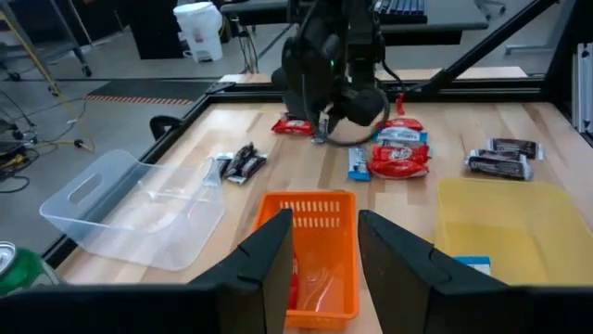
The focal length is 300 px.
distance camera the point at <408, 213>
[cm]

39.9

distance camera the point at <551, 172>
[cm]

42.8

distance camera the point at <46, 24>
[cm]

378.9

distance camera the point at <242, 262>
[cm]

6.7

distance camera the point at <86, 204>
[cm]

43.0

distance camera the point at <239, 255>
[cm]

7.0

